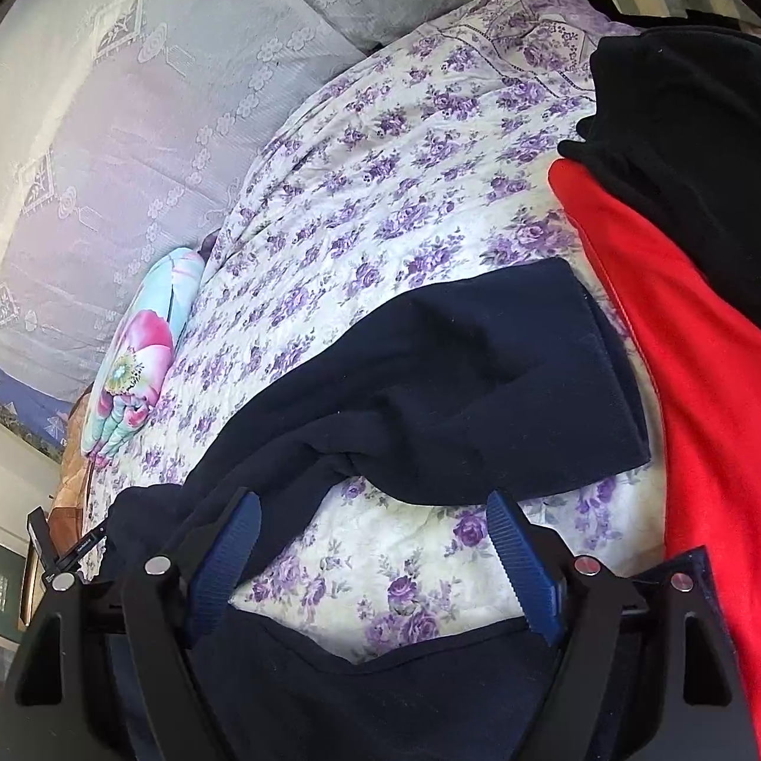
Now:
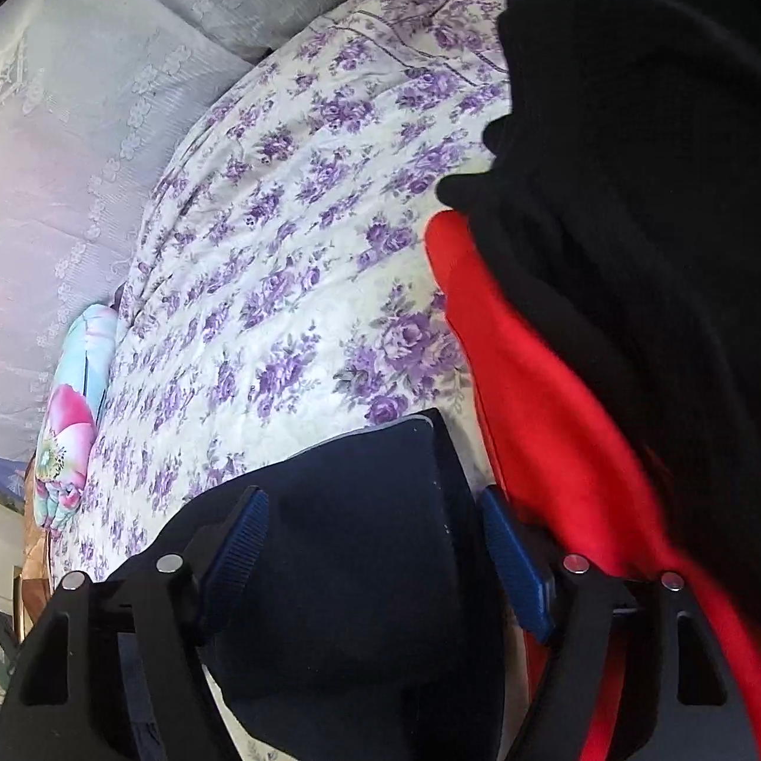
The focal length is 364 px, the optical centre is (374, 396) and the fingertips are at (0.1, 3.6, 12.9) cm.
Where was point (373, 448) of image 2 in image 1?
[525, 274]
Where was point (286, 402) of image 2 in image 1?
[439, 274]
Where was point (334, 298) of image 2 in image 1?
[472, 215]
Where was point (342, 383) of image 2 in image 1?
[487, 259]
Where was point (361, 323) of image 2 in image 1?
[496, 228]
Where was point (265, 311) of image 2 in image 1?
[404, 229]
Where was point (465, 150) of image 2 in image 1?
[557, 139]
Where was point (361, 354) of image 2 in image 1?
[501, 242]
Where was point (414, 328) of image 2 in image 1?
[537, 228]
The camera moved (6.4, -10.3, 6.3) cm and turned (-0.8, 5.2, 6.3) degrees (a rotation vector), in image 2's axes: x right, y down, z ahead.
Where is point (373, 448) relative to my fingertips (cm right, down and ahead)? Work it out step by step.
In image 1: (525, 274)
Lens distortion: too large to triangulate
Depth ≈ 13.5 cm
Right of the camera = (x - centre x) · depth / focal length = (373 - 374) · 13.5 / 364 = 0.0 cm
Down from the camera = (y - centre y) · depth / focal length = (448 - 396) · 13.5 / 364 = 1.9 cm
Offset = (right, down, depth) - fingertips = (0.0, 1.9, 13.5) - (0.1, 3.6, 12.9) = (-0.1, -1.7, 0.6) cm
If I closed now, would that point be between the fingertips? maybe
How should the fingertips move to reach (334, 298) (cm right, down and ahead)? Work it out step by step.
In image 1: (472, 215)
Lens distortion: too large to triangulate
Depth ≈ 21.4 cm
Right of the camera ≈ -2.5 cm
Down from the camera ≈ -6.0 cm
Offset = (right, down, depth) - fingertips = (-2.5, -6.0, 21.4) - (0.1, 3.6, 12.9) = (-2.6, -9.6, 8.5) cm
If I closed now, would that point be between the fingertips? no
